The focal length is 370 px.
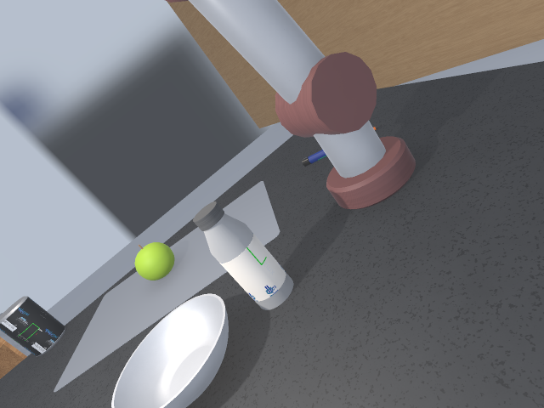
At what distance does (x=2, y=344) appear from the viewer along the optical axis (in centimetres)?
136.6

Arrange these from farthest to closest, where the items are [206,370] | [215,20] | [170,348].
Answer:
[170,348]
[215,20]
[206,370]

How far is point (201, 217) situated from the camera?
1.175ft

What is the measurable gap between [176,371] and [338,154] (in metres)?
0.304

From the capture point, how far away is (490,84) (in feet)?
1.588

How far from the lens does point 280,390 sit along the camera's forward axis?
0.973ft

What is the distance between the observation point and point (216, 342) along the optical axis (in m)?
0.331

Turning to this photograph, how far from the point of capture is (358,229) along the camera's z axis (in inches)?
16.13

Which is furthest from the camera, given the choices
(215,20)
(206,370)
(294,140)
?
(294,140)

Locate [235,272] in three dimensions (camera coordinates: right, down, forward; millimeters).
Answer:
(-37, 70, 372)

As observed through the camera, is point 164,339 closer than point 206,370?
No

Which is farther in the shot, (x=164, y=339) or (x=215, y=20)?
(x=164, y=339)

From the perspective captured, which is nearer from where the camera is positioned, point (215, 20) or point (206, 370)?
point (206, 370)

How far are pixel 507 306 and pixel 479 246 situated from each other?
61 millimetres

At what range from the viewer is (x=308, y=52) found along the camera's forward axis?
1.233ft

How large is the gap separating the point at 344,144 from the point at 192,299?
0.252 meters

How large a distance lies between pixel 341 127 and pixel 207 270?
0.315m

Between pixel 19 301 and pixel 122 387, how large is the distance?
520 millimetres

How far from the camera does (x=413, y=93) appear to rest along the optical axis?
630 millimetres

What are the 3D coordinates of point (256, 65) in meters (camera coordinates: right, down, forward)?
(-0.017, -0.146, 0.384)

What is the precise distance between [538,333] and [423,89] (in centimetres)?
49.3

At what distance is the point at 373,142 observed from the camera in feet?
1.381

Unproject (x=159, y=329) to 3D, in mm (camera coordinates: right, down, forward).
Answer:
(-133, 148, 432)
